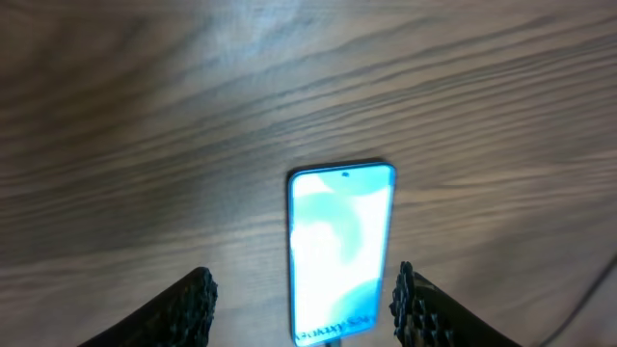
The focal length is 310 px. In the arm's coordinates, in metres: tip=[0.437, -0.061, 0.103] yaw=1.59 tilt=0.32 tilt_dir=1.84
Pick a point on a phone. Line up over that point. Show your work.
Phone: pixel (339, 196)
Spot straight below the gripper: (252, 166)
Offset right in the image ≈ 0.056 m
Offset up in the image ≈ -0.025 m
Image right, in the arm's axes = (cos(yaw), sin(yaw)) = (cos(1.59), sin(1.59)) = (-0.019, 1.000)
Image up, in the arm's axes = (-sin(yaw), cos(yaw)) = (-1.000, -0.019)
Move = offset right × image right + offset up × image up = 0.056 × (-0.019, 1.000) + (-0.025) × (-1.000, -0.019) = (0.024, 0.056) m
New position = tip + move = (0.437, -0.061) + (0.024, 0.056) = (0.461, -0.005) m
Length of the move = √(0.024² + 0.056²) = 0.061 m
Lined up already (within 0.02 m)? 0.061 ≥ 0.02, so no
